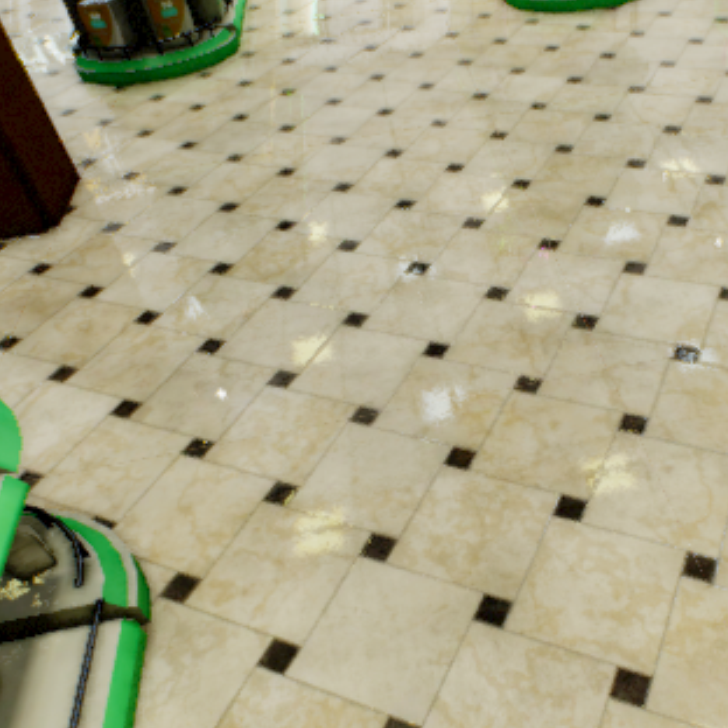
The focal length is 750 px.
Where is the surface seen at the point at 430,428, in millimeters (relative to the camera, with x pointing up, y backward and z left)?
(-243, -2714, -258)

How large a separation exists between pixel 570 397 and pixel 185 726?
64.8 inches

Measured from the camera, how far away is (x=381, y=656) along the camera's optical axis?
6.71 ft

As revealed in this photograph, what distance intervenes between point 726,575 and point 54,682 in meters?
1.87

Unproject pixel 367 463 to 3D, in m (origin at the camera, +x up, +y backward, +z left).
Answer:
(-0.36, -2.65, -0.03)

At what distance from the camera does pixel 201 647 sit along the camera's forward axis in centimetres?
221

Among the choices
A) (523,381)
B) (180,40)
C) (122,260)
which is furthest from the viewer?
(180,40)

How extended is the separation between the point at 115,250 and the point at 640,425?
2.91 m

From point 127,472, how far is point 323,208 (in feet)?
6.22

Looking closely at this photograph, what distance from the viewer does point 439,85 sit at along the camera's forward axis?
523 centimetres

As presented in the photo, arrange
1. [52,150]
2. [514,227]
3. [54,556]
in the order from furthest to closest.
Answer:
[52,150]
[514,227]
[54,556]

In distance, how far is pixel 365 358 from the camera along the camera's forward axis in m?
3.11

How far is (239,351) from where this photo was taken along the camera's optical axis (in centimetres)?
332

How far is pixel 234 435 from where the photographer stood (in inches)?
115

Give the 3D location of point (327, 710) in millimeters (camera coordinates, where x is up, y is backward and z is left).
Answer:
(-937, -1961, 90)

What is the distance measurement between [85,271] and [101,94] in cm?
260

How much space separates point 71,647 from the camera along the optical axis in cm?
214

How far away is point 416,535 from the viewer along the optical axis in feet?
7.71

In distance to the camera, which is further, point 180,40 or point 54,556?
point 180,40

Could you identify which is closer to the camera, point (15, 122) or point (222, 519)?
point (222, 519)

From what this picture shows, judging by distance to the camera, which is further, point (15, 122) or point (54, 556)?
point (15, 122)

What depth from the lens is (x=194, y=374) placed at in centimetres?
325

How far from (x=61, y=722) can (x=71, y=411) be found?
58.9 inches
